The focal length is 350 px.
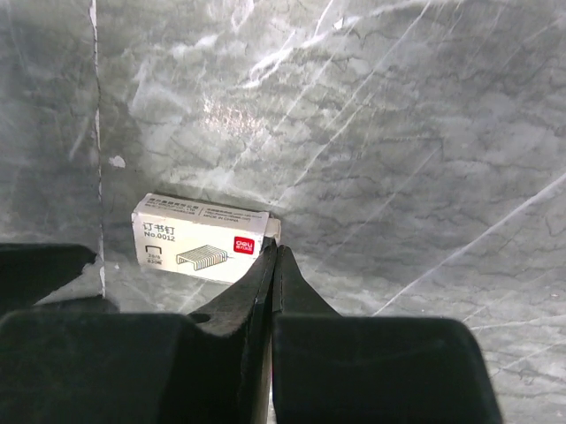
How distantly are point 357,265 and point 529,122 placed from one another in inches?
3.40

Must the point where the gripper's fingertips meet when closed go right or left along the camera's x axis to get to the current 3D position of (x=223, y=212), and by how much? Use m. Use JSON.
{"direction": "left", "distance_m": 0.023}

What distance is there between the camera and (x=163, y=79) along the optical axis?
129mm

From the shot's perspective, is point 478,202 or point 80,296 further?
point 80,296

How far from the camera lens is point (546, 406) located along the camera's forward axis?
0.190 meters

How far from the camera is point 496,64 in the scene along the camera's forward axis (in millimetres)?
113

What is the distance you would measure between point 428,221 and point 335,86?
6.7cm

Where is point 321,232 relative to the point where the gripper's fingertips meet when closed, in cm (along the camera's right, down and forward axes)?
(1.9, -0.9, 0.4)

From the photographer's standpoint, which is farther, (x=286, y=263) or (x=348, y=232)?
(x=348, y=232)

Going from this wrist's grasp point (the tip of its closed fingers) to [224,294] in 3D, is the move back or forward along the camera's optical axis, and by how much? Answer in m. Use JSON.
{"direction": "back", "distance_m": 0.057}

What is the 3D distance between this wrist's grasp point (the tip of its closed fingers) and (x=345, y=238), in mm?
31

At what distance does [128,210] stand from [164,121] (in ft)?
0.163

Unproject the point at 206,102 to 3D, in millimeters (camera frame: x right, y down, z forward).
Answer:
(-31, -41, 132)

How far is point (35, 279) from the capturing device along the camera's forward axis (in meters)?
0.143

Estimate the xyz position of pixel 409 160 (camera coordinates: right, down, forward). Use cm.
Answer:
(4.6, -1.9, 13.2)

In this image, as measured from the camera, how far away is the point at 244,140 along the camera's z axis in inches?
5.40

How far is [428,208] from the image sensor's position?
0.141m

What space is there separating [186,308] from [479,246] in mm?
148

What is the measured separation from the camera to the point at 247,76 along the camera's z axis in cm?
12.5

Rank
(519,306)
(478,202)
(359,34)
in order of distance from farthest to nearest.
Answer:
1. (519,306)
2. (478,202)
3. (359,34)

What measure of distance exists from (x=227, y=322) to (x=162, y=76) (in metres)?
0.100

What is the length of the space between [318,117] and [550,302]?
135mm

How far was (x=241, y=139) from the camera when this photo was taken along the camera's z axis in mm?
137

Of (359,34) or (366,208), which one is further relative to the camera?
(366,208)

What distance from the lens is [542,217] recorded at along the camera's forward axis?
137 mm

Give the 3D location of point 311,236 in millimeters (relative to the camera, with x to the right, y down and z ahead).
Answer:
(10, 12, 155)

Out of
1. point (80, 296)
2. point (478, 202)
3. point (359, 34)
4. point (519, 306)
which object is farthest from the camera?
point (80, 296)
